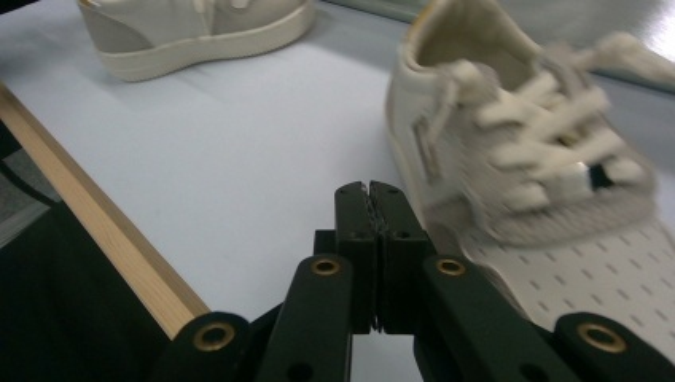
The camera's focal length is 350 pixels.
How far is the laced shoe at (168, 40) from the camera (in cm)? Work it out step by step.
Physical span ~ 13.6 cm
Endpoints: (93, 40), (292, 40)
Apparent span = 292 - 93 = 199 px
Distance from the camera = focal length * physical span / apparent span = 350 * 13.6 / 199 = 23.9 cm
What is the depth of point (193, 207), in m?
0.17
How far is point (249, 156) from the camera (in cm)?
19.4
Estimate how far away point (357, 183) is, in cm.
10.9
